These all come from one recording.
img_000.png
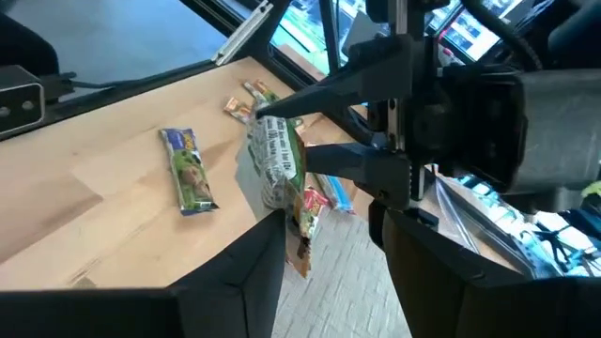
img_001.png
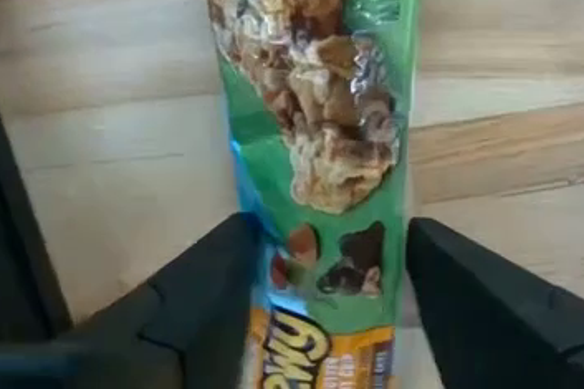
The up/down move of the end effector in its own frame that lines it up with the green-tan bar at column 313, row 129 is 3 centimeters up.
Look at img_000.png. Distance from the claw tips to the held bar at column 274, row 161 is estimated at 4 centimeters.
